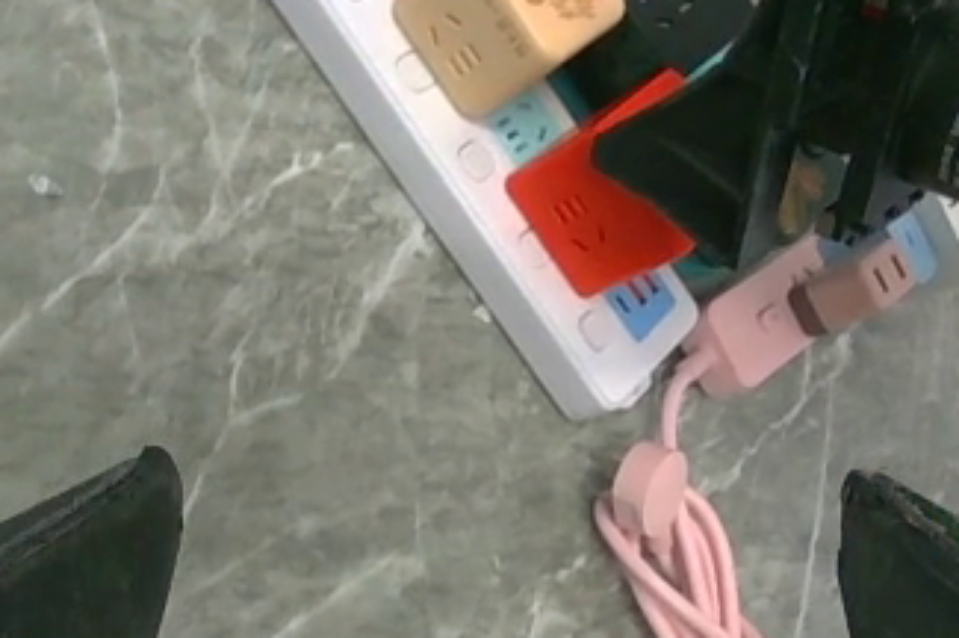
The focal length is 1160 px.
<question>In this picture, the white power strip near (597, 352) is left of the gripper or right?</question>
<answer>Right, as far as I can tell.</answer>
<question>How far ahead, along the approach direction, is the white power strip near (597, 352) from the gripper fingers? Round it.</question>
<answer>About 0.22 metres.</answer>
